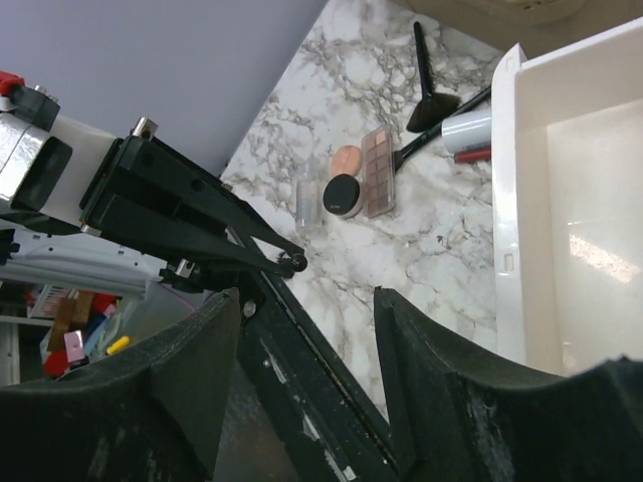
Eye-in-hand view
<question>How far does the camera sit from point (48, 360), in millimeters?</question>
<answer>2142 mm</answer>
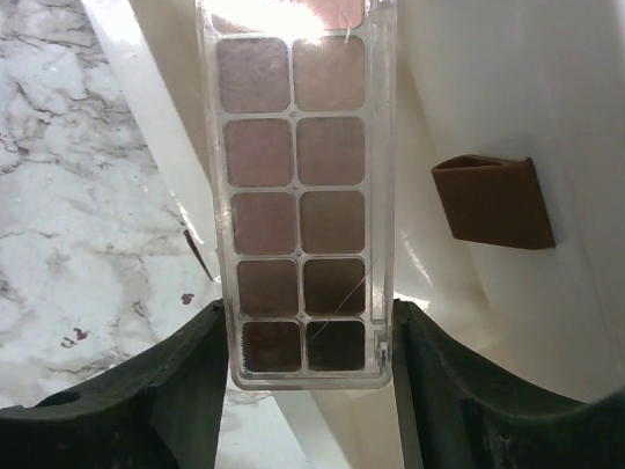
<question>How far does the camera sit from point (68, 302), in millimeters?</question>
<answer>316 mm</answer>
